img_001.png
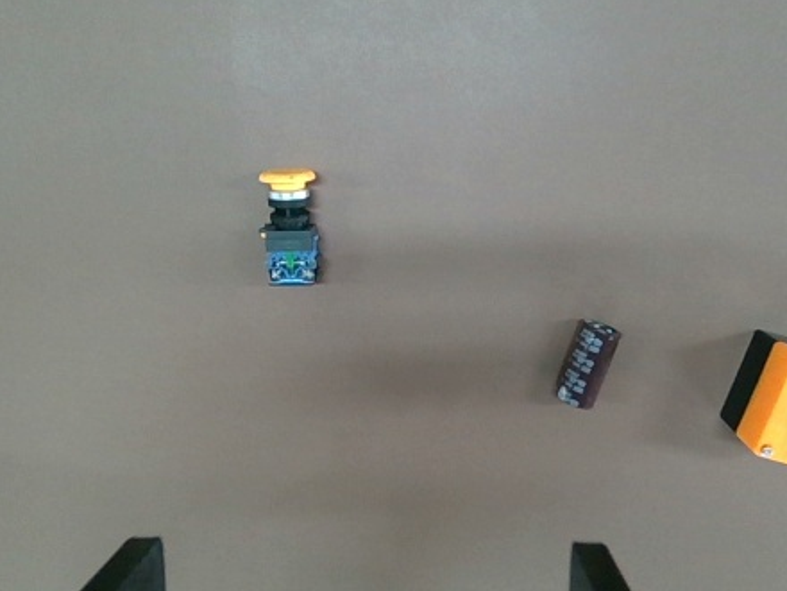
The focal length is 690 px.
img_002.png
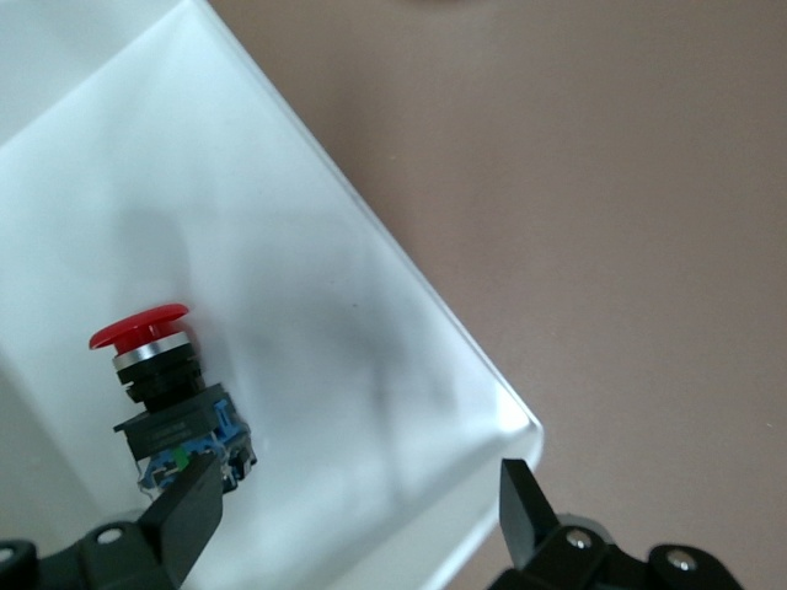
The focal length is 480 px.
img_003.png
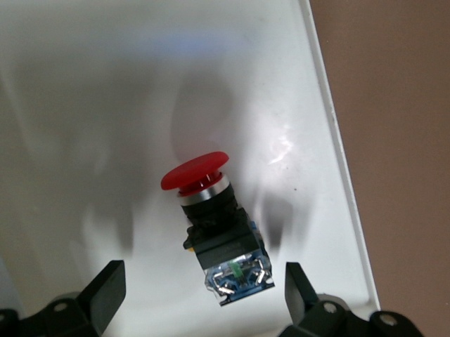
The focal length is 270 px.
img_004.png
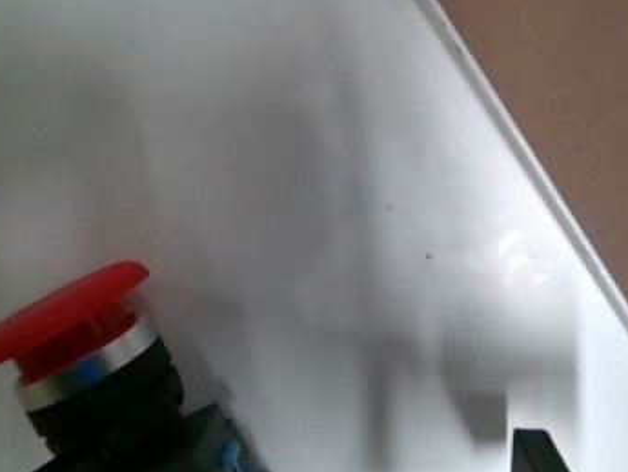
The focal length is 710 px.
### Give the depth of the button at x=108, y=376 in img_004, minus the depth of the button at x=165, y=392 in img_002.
-6.3 cm

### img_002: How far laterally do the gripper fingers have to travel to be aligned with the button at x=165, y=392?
8.5 cm to the left

